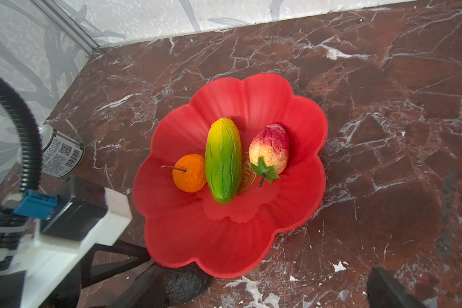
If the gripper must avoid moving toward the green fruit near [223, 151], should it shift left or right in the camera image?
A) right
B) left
A) right
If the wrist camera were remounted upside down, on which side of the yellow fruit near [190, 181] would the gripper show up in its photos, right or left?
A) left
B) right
A) left
